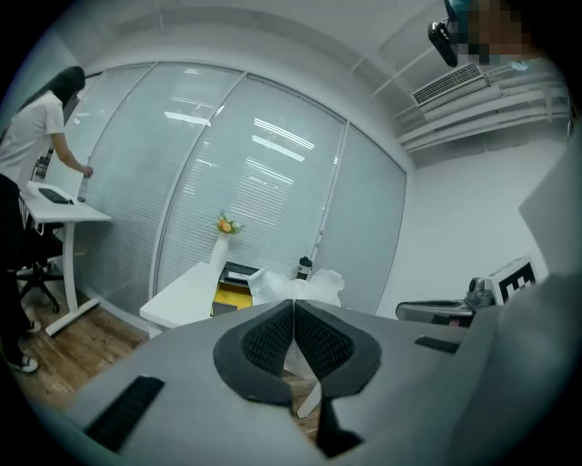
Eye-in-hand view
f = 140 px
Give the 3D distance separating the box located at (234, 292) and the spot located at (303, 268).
51.3cm.

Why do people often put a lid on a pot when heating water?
A lid keeps heat and steam in, so the water boils sooner.

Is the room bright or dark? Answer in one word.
Bright.

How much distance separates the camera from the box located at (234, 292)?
53.4cm.

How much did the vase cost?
I can't tell what the vase cost from a photo.

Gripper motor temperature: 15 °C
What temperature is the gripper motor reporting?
The gripper motor is reporting 15 °C.

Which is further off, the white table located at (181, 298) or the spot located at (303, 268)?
The spot located at (303, 268).

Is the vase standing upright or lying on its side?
The vase is standing upright.

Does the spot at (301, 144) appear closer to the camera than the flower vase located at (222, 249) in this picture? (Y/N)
N.

